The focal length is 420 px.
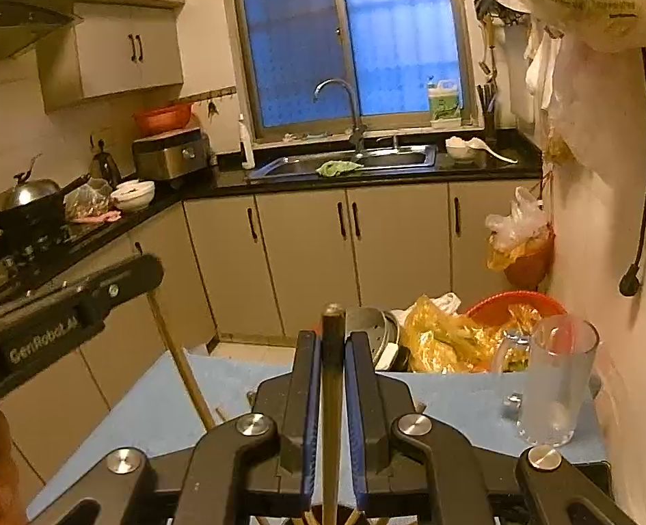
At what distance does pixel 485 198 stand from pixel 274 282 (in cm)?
91.7

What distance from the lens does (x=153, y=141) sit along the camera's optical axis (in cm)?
156.7

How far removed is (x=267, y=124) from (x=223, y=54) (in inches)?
18.09

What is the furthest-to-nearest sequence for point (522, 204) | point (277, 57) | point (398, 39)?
1. point (277, 57)
2. point (398, 39)
3. point (522, 204)

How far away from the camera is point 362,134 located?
177.6 centimetres

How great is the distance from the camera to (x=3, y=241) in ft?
4.327

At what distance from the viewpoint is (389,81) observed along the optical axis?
191.9 centimetres

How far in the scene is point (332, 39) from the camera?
1.889 metres

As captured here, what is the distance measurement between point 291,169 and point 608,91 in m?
1.389

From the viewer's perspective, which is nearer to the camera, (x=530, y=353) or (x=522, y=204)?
(x=530, y=353)

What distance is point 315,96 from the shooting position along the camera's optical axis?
2039 millimetres

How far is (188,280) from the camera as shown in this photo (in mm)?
1769

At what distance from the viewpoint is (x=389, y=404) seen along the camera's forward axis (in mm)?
94

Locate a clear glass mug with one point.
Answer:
(557, 379)

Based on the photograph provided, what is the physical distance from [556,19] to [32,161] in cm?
173.2

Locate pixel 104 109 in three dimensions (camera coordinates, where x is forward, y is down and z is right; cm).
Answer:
(183.7, -76.1, -112.4)

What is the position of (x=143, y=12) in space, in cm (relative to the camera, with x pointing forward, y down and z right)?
(165.2, -120.1, -88.5)

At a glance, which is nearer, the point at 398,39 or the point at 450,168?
the point at 450,168
